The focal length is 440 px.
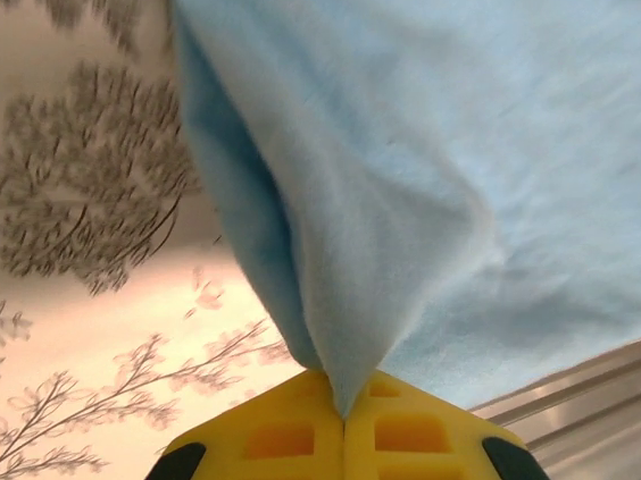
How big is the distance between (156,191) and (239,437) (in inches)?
3.04

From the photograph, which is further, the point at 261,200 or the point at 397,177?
the point at 397,177

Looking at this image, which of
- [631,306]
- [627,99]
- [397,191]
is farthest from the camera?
[631,306]

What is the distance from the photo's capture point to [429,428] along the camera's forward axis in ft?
0.230

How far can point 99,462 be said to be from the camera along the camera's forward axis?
0.141 metres

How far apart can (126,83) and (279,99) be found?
0.038 metres

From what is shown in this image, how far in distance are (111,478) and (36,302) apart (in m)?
0.066

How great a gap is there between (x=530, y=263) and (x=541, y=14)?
0.313 ft

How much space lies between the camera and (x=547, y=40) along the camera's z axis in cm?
15.3

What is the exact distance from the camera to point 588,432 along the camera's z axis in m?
0.260

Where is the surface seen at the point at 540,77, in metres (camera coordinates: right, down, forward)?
(0.081, -0.060, 0.157)

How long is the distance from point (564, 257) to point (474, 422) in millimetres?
148

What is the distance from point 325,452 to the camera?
62 mm

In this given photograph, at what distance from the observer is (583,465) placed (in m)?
0.272

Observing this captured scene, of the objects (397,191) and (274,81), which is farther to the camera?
(397,191)

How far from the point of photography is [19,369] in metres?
0.122

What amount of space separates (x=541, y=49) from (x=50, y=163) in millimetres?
160

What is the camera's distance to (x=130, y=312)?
0.130m

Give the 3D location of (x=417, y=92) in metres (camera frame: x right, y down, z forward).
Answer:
(0.031, -0.047, 0.140)

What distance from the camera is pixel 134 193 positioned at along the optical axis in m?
0.120

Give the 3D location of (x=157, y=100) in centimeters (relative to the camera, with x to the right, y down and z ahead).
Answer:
(-4.2, -3.6, 11.4)

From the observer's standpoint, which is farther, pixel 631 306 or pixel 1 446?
pixel 631 306

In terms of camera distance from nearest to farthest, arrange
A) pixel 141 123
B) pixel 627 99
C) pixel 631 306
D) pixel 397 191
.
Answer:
pixel 141 123, pixel 397 191, pixel 627 99, pixel 631 306
